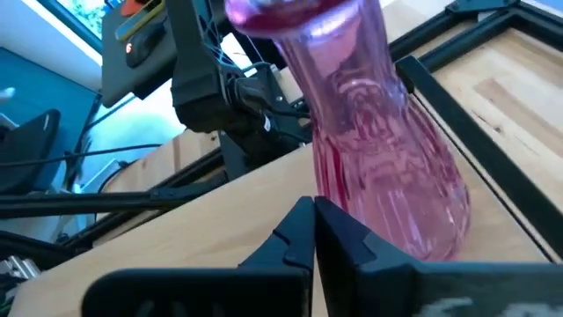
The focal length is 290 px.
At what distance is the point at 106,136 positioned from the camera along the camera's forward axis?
8.041ft

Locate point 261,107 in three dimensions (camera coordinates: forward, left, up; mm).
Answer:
(348, 30, 62)

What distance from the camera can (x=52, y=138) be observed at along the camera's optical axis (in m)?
1.541

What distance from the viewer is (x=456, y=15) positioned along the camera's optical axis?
15.62 inches

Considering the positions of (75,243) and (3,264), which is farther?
(75,243)

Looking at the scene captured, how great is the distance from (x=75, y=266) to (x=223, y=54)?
25.9 centimetres

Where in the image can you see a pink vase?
(378, 151)

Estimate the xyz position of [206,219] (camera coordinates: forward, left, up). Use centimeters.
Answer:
(22.5, 6.3, -4.8)

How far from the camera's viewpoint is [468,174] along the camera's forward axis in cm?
15.9

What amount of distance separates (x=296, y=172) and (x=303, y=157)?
13mm

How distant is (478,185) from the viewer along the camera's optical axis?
155 millimetres

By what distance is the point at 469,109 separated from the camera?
0.337m

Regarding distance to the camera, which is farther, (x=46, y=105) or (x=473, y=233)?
(x=46, y=105)

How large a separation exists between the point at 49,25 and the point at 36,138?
5.455ft

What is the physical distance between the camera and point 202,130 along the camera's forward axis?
332mm

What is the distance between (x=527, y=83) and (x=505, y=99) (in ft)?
0.101

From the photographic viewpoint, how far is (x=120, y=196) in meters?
0.382

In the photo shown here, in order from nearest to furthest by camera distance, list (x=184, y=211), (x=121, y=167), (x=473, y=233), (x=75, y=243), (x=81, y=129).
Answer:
(x=473, y=233), (x=184, y=211), (x=75, y=243), (x=121, y=167), (x=81, y=129)
